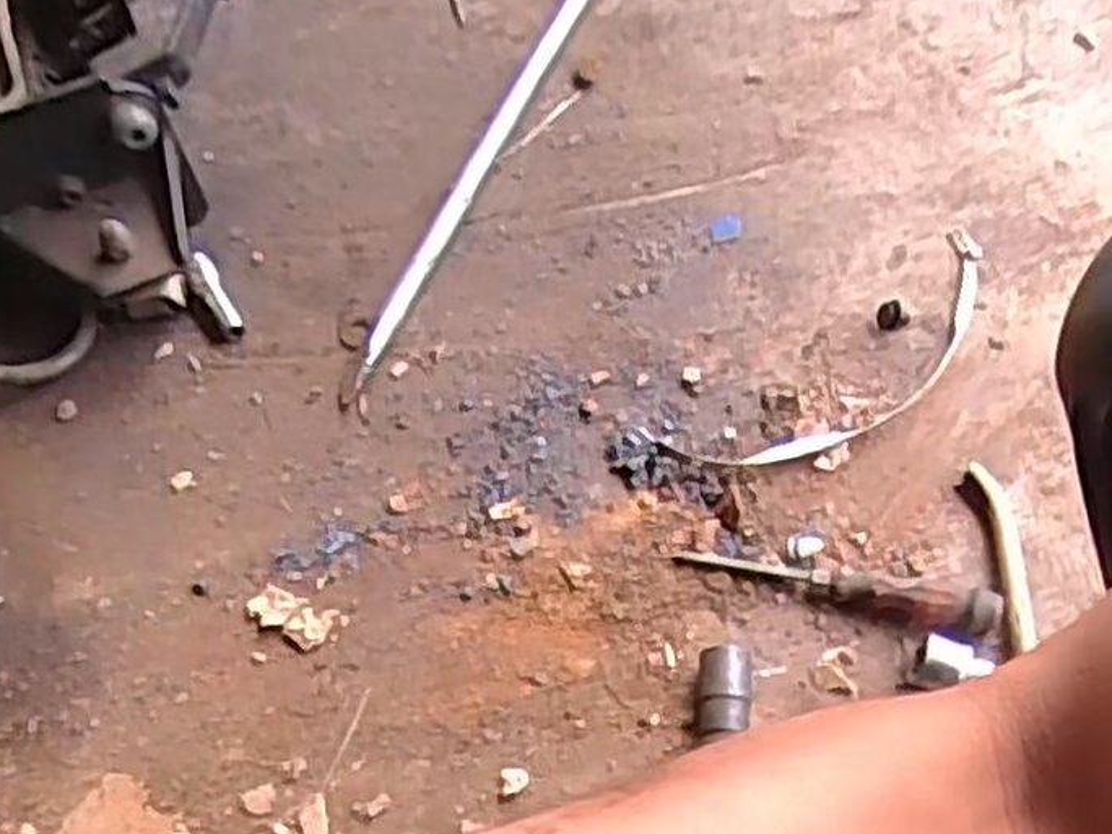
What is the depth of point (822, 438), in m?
0.766
